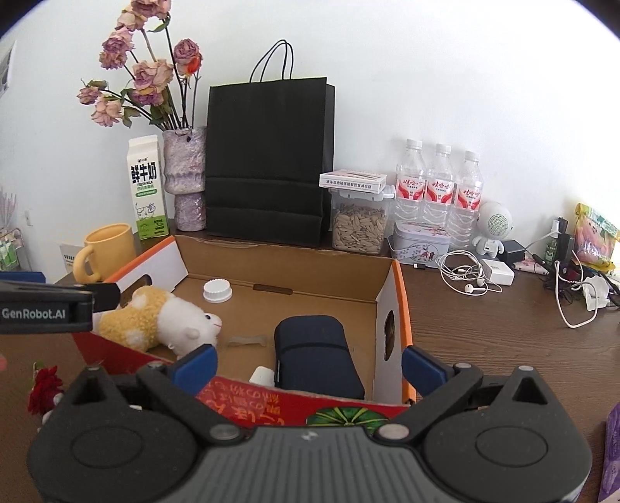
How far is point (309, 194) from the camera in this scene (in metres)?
0.52

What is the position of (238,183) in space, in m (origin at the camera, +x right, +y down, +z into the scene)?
(-0.145, -0.193, 0.544)

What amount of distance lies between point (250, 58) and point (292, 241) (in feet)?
1.46

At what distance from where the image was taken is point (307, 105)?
0.44 m

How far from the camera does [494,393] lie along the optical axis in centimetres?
7.3

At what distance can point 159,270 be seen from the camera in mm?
371

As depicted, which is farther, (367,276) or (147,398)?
(367,276)

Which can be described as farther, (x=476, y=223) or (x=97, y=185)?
(x=97, y=185)

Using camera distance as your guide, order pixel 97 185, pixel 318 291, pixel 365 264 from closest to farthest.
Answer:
pixel 365 264 < pixel 318 291 < pixel 97 185

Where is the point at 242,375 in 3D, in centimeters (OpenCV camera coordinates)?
(-6.7, 9.6, 27.0)

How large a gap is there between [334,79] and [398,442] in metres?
0.64

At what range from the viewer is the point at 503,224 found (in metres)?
0.49

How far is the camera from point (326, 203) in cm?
54.1

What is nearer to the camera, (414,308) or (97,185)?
(414,308)

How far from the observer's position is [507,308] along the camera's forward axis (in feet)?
1.28

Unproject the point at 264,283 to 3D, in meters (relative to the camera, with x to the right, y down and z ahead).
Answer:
(-0.066, 0.006, 0.414)

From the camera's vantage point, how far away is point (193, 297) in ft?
1.27

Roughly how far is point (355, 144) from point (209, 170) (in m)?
0.31

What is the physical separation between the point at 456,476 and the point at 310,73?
0.67 m

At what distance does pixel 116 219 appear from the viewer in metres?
0.81

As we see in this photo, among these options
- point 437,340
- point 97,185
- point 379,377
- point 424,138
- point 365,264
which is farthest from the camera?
point 97,185

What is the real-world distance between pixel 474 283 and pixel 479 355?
0.636ft

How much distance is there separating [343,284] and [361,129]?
0.36m
